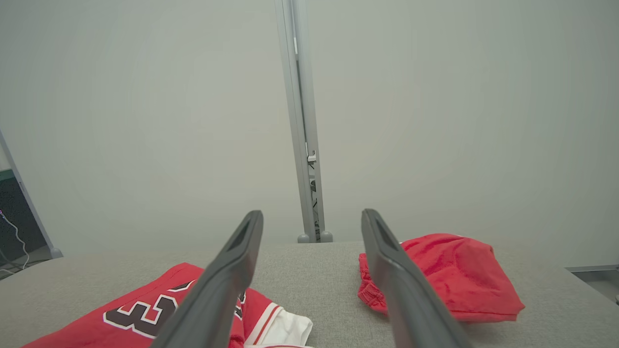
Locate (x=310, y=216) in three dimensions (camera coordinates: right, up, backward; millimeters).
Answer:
(3, -132, -761)

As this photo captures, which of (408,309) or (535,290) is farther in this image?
(535,290)

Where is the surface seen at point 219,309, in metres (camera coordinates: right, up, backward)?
(-0.024, -0.036, -0.065)

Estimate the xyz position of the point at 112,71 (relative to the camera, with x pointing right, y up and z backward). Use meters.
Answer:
(-0.557, 0.291, -0.673)

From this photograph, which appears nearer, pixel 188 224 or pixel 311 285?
pixel 311 285

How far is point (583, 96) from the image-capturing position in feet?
1.945

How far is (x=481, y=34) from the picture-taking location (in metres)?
0.582

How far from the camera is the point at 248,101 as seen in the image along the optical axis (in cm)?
67.4

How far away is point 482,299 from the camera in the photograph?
8.80 inches

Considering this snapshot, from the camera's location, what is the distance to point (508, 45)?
0.582 metres

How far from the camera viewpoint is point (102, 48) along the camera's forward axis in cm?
65.8

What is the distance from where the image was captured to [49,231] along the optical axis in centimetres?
83.9

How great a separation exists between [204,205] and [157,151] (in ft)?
0.701

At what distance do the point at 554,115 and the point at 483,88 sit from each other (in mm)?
202

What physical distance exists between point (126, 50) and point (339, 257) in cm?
77.3

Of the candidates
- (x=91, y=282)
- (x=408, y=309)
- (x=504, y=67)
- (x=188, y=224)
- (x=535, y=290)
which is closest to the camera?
(x=408, y=309)

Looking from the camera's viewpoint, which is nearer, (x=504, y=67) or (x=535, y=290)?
(x=535, y=290)

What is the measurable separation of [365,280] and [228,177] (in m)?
0.561

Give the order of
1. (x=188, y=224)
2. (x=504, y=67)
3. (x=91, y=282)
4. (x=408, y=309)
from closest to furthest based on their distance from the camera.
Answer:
(x=408, y=309) < (x=91, y=282) < (x=504, y=67) < (x=188, y=224)

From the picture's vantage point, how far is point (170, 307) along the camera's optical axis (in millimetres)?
246

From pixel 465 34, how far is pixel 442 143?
0.270 m

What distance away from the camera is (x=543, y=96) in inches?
23.84

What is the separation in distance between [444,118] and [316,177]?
37.7cm
